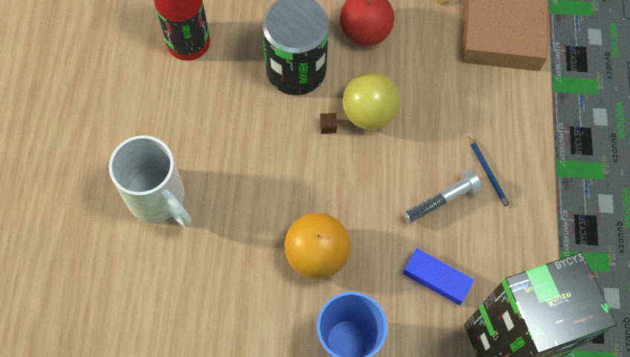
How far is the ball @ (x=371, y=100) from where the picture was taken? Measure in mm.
945 mm.

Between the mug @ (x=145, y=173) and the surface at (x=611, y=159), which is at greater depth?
The surface at (x=611, y=159).

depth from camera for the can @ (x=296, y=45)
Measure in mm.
916 mm.

